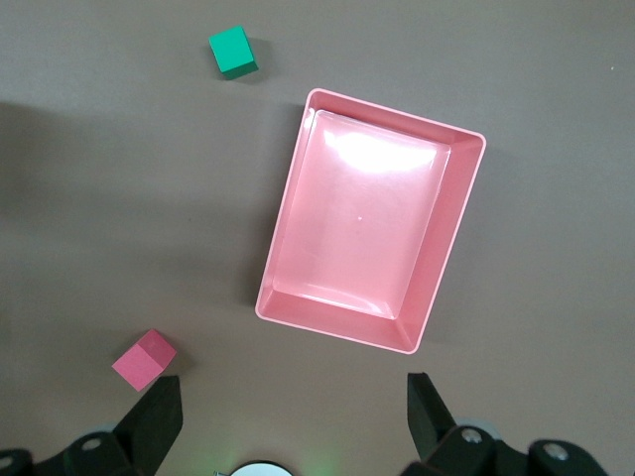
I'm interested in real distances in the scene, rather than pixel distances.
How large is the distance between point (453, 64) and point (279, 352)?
53.8 cm

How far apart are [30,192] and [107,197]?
0.406 feet

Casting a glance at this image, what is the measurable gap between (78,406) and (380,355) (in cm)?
54.7

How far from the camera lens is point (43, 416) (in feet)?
2.250

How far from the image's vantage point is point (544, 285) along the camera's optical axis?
63.8cm

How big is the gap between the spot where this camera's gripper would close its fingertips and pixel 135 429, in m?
0.067

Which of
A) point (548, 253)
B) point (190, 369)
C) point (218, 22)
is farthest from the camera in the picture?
point (190, 369)

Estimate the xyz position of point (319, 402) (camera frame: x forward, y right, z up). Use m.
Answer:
(0.681, 0.000, -0.289)

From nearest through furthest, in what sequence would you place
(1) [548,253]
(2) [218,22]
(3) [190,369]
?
(2) [218,22] < (1) [548,253] < (3) [190,369]

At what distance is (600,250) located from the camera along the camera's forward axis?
626 mm

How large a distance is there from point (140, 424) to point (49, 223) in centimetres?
63.8

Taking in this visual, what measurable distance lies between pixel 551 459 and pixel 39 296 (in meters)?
0.764

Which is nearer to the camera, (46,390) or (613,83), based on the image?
(613,83)

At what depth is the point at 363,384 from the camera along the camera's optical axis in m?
0.674

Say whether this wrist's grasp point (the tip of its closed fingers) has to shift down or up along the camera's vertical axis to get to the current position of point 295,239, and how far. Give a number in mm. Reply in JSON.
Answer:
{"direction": "up", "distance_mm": 60}

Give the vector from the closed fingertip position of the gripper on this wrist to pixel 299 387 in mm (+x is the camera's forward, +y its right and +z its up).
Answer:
(511, -26, -201)

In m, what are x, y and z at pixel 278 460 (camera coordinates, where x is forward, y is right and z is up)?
(0.705, -0.077, -0.409)

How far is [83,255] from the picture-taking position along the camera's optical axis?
0.627 metres

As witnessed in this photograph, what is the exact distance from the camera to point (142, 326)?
0.652m

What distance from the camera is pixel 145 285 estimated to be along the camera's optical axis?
0.638 metres

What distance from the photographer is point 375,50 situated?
1.857 ft

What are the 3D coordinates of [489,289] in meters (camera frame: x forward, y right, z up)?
(0.640, 0.284, -0.083)

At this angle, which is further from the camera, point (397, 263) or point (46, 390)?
point (46, 390)

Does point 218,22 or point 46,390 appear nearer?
point 218,22

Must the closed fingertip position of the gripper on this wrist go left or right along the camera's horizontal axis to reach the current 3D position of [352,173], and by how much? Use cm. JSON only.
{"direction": "right", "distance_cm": 6.2}

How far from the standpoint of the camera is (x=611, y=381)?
673 millimetres

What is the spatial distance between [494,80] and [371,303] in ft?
1.301
